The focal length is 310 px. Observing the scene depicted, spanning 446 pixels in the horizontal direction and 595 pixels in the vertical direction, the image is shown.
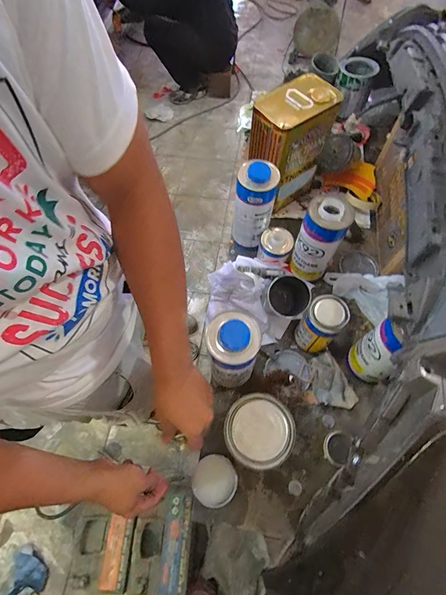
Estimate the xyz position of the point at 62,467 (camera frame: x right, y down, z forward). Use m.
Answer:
(-0.211, 0.223, 0.402)

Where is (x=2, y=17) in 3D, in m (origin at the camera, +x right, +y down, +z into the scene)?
(-0.128, -0.162, 0.177)

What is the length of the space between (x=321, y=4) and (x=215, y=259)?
6.402 ft

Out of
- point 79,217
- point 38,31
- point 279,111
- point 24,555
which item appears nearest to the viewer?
point 38,31

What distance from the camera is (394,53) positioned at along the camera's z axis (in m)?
0.800

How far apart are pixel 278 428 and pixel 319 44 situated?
2.771 meters

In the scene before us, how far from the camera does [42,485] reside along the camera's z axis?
374 millimetres

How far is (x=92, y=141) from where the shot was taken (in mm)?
262

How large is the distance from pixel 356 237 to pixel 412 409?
0.489 m

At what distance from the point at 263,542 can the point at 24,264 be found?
1186mm

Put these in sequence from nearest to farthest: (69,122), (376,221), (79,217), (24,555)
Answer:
1. (69,122)
2. (79,217)
3. (376,221)
4. (24,555)

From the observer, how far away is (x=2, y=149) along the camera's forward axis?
205 millimetres

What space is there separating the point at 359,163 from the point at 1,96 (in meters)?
0.880

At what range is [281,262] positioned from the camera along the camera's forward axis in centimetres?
70.0

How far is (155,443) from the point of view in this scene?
1.240 metres

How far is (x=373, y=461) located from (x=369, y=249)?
0.507 meters

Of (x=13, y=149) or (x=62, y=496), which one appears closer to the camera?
(x=13, y=149)

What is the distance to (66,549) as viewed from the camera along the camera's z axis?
1.097 m

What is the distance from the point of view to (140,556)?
2.894ft

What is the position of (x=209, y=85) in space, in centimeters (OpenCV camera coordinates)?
(-9.8, -158.0, 228.4)

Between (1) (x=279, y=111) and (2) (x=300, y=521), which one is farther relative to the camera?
(1) (x=279, y=111)

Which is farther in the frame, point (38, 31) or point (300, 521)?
point (300, 521)

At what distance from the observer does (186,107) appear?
224.8 centimetres
